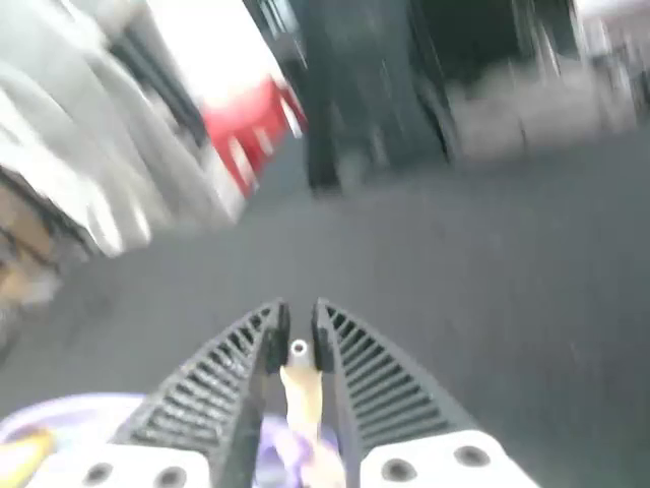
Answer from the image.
Query: Distance of pixel column 611, row 283 from the lens, in meters?
Result: roughly 0.332 m
Query: Need to know the nearer one: pixel column 511, row 375 or pixel column 346, row 407.
Result: pixel column 346, row 407
Query: Is pixel column 266, row 264 nearer the camera than pixel column 345, row 390, or is it the reverse?
Result: pixel column 345, row 390
Query: need distance pixel column 346, row 407 to pixel column 611, row 283
Use meters.
Result: roughly 0.315 m
Query: Please determine how far apart pixel column 174, row 391 and pixel column 323, row 349 are. Use meters.
Result: roughly 0.040 m
Query: From this vantage point, how far off is pixel column 323, row 349, in meters?
Result: roughly 0.120 m
Query: what is distance of pixel column 174, row 391 to the camera
Use meters.
Result: roughly 0.094 m
